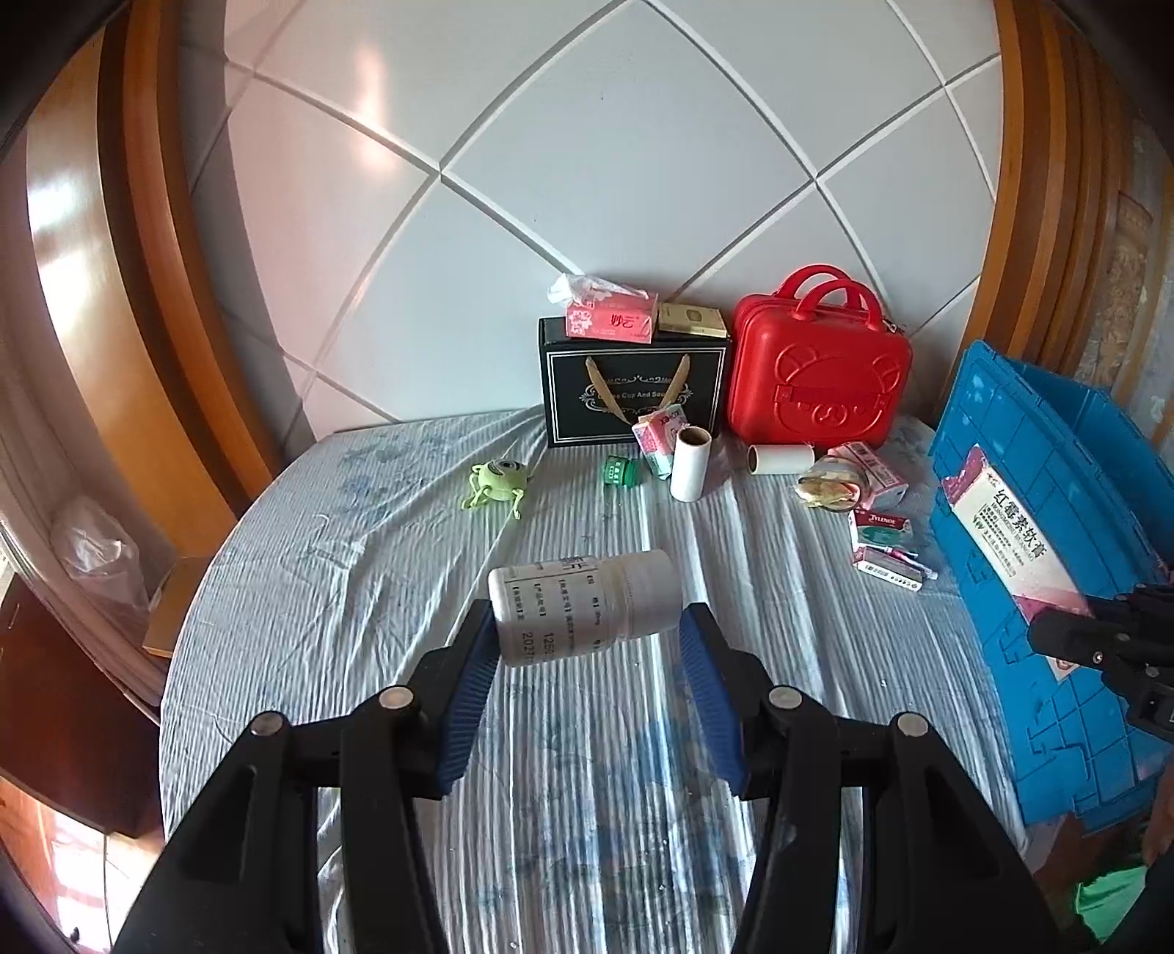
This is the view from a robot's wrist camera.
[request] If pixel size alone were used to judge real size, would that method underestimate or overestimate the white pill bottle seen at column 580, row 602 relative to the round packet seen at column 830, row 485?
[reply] overestimate
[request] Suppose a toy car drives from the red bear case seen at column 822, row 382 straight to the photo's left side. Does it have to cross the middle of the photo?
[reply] yes
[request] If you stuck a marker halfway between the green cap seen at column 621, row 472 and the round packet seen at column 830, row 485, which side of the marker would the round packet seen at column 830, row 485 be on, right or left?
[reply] right
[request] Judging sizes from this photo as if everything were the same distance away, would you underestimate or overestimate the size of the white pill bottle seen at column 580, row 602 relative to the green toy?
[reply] overestimate
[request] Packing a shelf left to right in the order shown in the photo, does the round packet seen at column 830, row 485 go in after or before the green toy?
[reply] after
